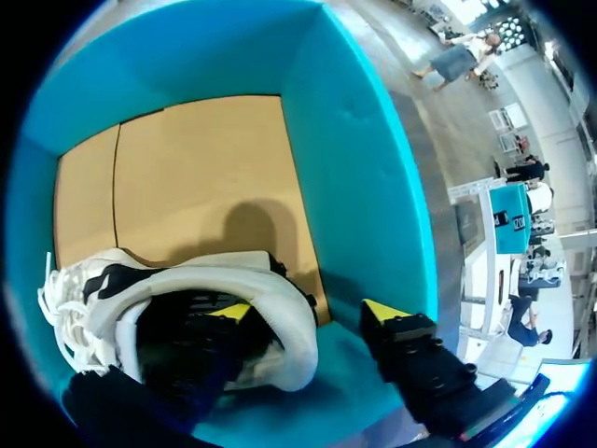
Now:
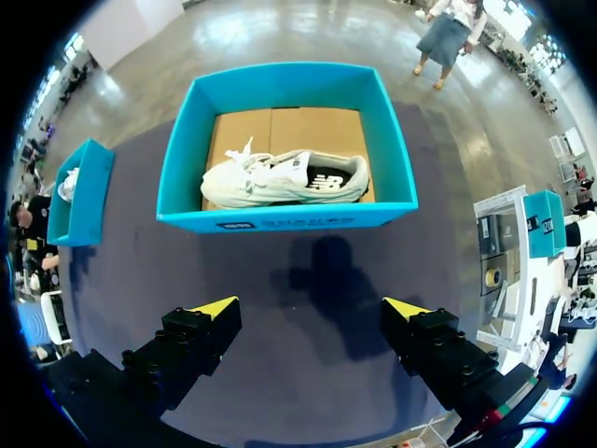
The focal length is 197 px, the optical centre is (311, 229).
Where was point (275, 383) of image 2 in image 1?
out of view
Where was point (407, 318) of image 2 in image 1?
on the gripper
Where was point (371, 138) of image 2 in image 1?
[311, 161]
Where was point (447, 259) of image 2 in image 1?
hidden
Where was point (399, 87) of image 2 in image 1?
hidden
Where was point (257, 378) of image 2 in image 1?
out of view
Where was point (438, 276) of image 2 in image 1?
hidden
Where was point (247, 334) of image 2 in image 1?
out of view
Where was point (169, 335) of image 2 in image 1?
on the gripper
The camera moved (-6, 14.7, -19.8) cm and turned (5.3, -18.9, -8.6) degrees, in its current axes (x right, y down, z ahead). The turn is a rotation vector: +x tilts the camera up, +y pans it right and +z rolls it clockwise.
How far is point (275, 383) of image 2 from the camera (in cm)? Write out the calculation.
In image 1: out of view, so can't triangulate
Estimated depth ≈ 31.7 cm
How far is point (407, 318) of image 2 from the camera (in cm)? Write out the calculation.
In image 1: it moves with the camera, so can't triangulate
Estimated depth ≈ 8.7 cm
